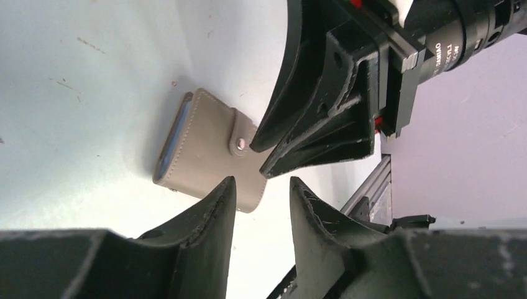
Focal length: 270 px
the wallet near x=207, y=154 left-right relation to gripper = Left.
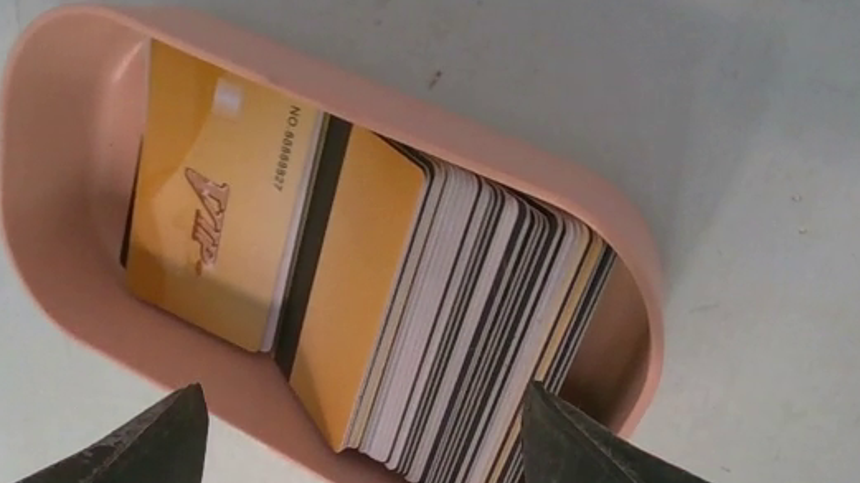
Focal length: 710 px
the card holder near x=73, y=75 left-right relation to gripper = Left.
